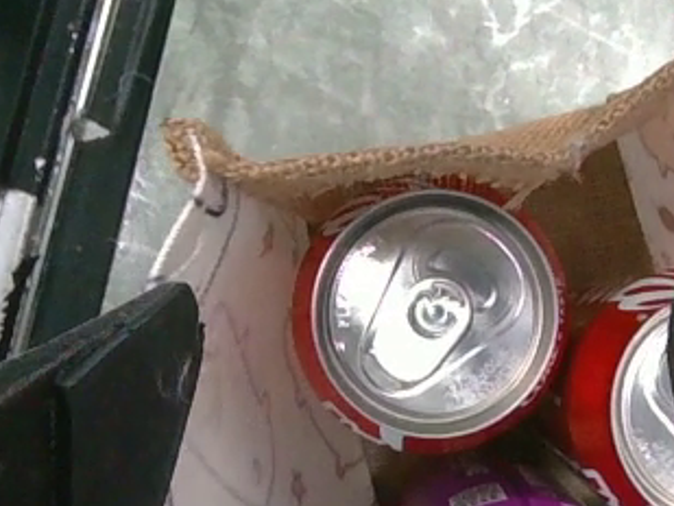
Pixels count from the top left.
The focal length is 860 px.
In the real scene, the surface at (138, 18) and the surface at (88, 241) are separated by 8.2 cm, point to point.
Relative to the camera, the surface at (138, 18) sits at a depth of 32.1 cm.
Going straight from the surface at (662, 336) to the surface at (452, 350) covers 4.7 cm.
The range from the camera to the surface at (452, 350) is 18.7 cm.
The image puts the surface at (225, 221) at a depth of 16.2 cm.
Between the surface at (88, 241) and the surface at (531, 371), the one closer to the camera is the surface at (531, 371).
From the lens, the surface at (618, 197) is about 29.2 cm away.
